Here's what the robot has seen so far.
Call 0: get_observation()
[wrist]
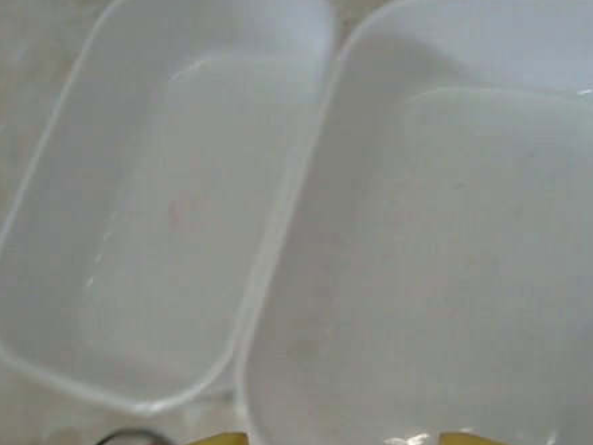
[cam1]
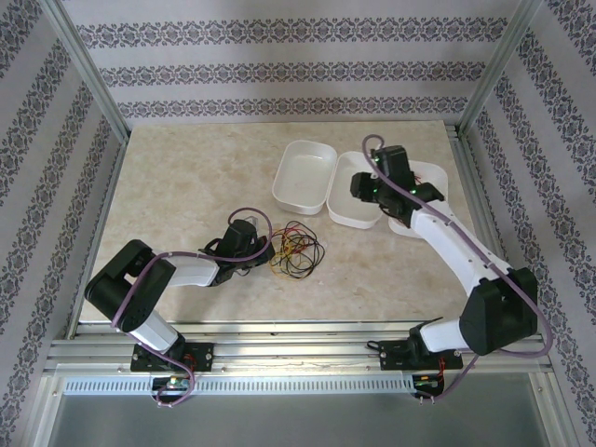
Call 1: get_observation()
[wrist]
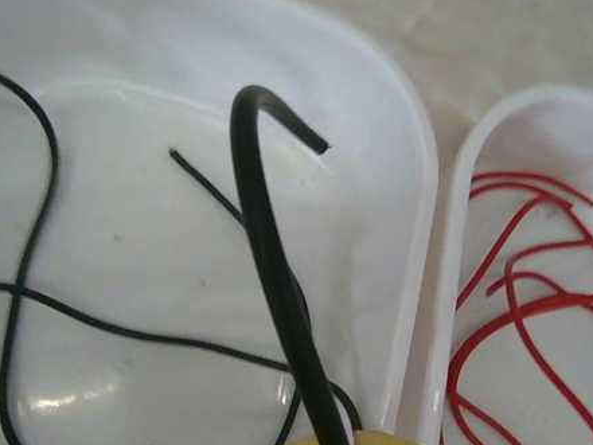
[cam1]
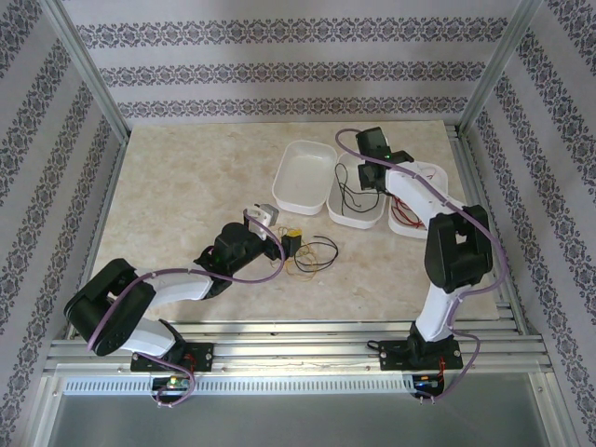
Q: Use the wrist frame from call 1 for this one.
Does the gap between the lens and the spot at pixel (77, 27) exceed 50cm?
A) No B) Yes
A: A
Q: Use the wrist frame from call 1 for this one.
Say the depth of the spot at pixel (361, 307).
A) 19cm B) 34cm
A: A
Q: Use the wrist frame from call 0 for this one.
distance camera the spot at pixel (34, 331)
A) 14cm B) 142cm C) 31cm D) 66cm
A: C
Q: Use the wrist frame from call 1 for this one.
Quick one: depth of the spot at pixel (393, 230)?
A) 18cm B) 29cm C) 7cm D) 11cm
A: A
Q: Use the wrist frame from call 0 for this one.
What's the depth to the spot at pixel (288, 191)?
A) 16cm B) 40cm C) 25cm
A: C
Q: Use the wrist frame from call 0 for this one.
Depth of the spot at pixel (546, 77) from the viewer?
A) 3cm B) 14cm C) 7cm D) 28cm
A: D
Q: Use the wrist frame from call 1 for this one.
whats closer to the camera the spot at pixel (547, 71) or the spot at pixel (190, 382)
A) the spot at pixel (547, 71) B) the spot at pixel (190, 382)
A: B
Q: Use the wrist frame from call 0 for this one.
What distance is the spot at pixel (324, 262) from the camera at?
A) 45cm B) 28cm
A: B
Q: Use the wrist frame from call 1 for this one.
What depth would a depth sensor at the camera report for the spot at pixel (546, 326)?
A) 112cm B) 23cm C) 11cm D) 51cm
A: B
